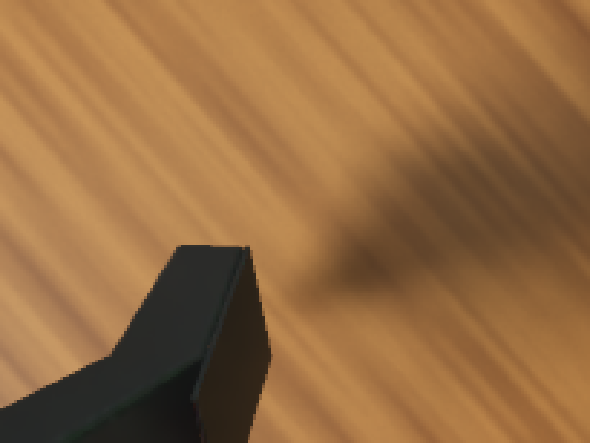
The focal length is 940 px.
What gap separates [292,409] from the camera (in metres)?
0.136

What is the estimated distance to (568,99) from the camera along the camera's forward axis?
0.415ft

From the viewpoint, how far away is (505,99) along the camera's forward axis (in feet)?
0.421

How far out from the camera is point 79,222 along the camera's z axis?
140 millimetres
